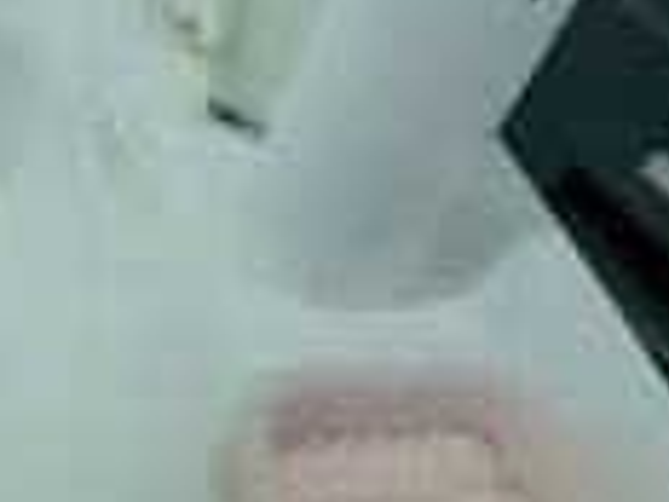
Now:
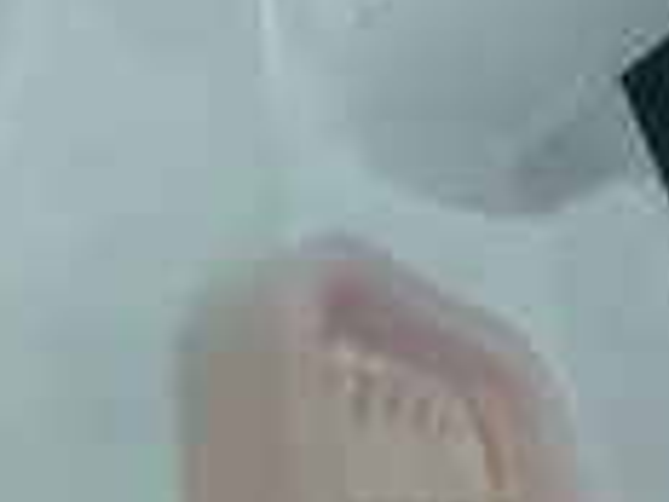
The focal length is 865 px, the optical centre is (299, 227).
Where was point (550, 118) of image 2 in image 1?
[434, 212]
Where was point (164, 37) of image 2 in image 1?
[114, 226]
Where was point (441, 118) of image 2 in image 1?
[343, 237]
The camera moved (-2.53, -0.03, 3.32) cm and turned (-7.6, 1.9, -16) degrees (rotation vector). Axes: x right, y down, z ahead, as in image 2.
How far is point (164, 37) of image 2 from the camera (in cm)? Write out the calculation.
In image 1: (114, 226)
Lens distortion: small
Corrected for the turn = (114, 226) rotated by (7.6, -1.9, 16) degrees = (105, 55)
Shift in x = 105 - 164 = -59 px
Pixels from centre = 105 - 299 = -194 px
Depth = (focal length * move right - pixels from centre * move ahead) / shift = (865 * (-2.53) - (-194) * 3.32) / (-59) = (-2188.45 - (-644.08)) / (-59) = -1544.37 / (-59) = 26.2 cm
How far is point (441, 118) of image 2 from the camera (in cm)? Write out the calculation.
In image 1: (343, 237)
Lens distortion: small
Corrected for the turn = (343, 237) rotated by (7.6, -1.9, 16) degrees = (326, 131)
Shift in x = 326 - 441 = -115 px
Pixels from centre = 326 - 299 = 27 px
Depth = (focal length * move right - pixels from centre * move ahead) / shift = (865 * (-2.53) - 27 * 3.32) / (-115) = (-2188.45 - 89.64) / (-115) = -2278.09 / (-115) = 19.8 cm
